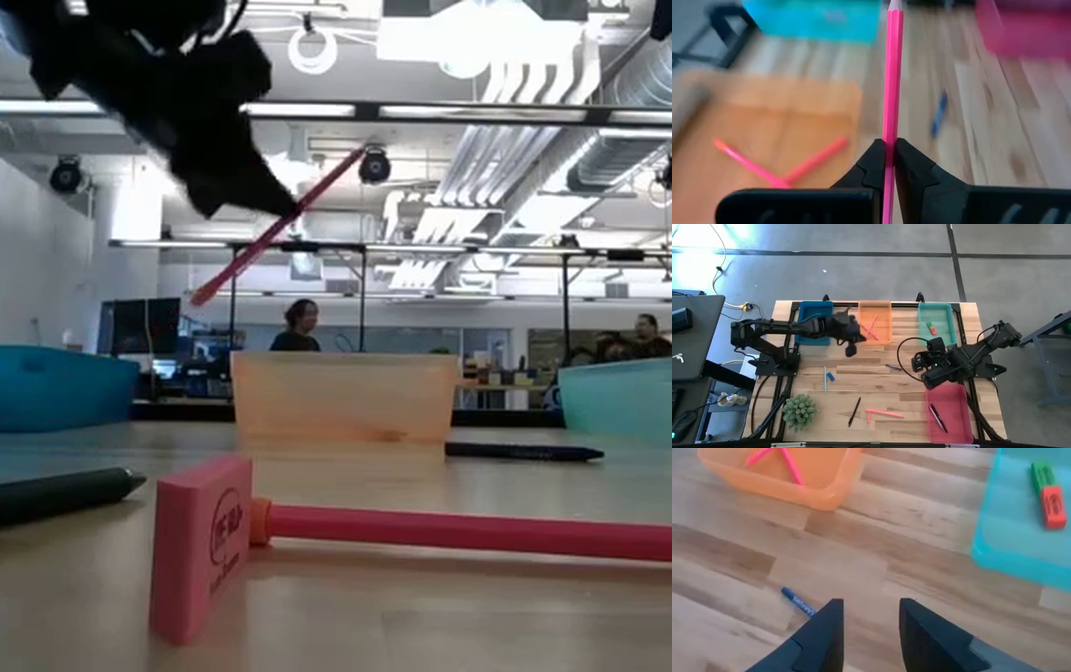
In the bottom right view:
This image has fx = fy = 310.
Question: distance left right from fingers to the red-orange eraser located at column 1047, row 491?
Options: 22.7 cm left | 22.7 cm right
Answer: 22.7 cm right

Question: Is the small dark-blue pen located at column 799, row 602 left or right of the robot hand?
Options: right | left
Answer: left

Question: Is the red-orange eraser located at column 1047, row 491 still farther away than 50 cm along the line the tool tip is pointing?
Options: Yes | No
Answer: No

